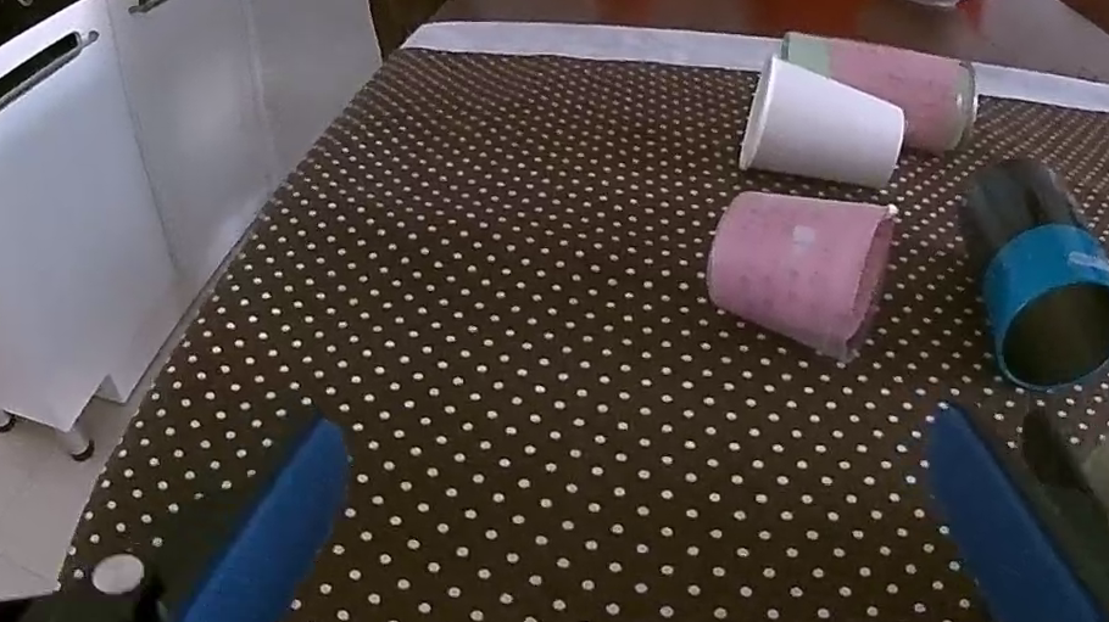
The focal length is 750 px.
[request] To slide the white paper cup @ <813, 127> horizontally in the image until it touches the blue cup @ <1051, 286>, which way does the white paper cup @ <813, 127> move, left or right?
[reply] right
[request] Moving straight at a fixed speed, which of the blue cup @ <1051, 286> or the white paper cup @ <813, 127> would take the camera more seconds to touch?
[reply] the white paper cup
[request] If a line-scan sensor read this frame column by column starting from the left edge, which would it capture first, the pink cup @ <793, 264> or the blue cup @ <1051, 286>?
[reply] the pink cup
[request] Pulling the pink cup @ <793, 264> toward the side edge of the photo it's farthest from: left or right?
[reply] left
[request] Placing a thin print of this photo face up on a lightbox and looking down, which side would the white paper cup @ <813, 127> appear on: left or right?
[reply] right
